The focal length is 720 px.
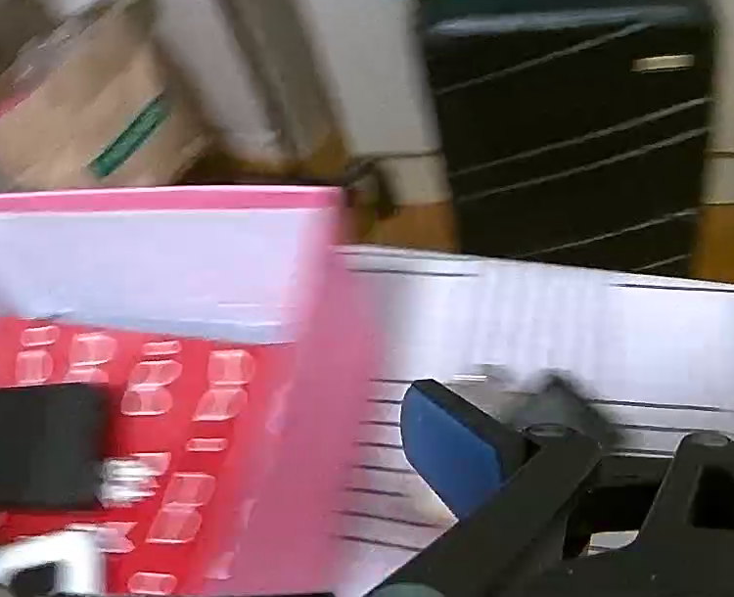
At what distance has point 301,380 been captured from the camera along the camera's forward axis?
0.25 metres

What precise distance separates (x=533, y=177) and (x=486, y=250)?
0.14 m

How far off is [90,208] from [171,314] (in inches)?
2.91

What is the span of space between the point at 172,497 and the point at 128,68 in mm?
1000

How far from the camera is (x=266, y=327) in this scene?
34.4cm

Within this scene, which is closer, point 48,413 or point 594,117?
point 48,413

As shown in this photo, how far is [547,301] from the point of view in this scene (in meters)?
0.35

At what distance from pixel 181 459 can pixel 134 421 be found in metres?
0.03

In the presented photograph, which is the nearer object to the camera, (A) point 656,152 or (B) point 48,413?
(B) point 48,413

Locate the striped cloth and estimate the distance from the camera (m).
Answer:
(642, 333), 0.326 m

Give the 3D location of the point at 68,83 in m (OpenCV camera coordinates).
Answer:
(-0.461, -0.338, 1.040)

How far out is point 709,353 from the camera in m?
0.31

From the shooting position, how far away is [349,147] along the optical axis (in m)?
1.24

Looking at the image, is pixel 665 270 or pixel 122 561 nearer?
pixel 122 561

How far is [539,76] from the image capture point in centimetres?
76.8

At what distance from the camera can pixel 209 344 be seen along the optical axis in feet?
1.13

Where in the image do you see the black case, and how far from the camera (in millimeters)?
(46,454), 306 millimeters

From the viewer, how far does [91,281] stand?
13.52 inches

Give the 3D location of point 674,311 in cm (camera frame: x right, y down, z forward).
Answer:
(14.9, 0.9, 32.8)
